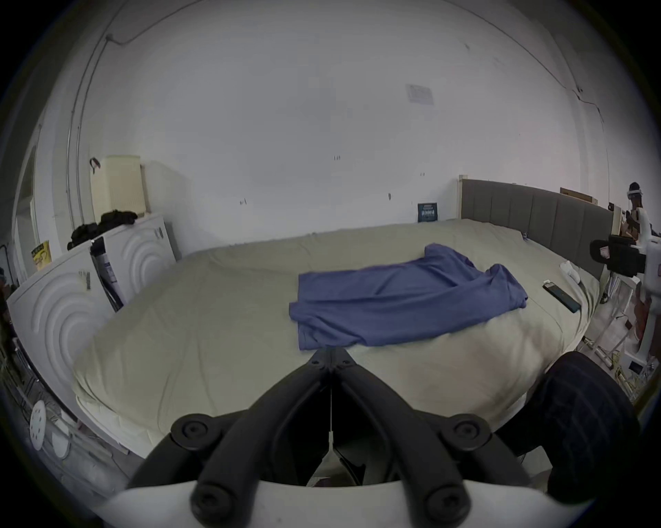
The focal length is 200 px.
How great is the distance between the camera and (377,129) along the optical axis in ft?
3.510

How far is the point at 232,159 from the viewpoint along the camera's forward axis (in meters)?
1.050

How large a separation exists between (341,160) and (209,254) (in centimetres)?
99.7

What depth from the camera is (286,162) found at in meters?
1.107

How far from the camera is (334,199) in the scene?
123.3 centimetres

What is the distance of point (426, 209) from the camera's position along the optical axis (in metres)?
1.318

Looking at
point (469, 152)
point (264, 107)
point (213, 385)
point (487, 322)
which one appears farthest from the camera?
point (469, 152)

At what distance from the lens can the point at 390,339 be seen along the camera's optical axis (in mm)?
350

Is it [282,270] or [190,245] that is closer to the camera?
[282,270]

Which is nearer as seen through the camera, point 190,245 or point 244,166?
point 244,166

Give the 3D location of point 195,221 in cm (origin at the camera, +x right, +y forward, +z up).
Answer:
(-97.4, 116.7, 30.9)

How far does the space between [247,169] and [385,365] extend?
128.0cm

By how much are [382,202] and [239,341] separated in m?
1.208

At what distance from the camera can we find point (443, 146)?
1.133 metres

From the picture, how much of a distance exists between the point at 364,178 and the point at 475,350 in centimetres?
116.9

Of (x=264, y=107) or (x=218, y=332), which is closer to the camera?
(x=218, y=332)

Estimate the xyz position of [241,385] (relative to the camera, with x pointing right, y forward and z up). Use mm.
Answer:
(-159, 282, -216)

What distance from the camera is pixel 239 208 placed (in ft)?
3.876

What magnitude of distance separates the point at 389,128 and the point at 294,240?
38.79 inches

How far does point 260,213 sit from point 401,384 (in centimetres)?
123.0

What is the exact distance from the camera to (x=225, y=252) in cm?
101.8

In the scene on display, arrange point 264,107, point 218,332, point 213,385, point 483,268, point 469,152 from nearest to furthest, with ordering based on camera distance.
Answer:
point 213,385, point 218,332, point 483,268, point 264,107, point 469,152

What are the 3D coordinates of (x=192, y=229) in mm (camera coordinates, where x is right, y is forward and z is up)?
(-1003, 1185, 258)
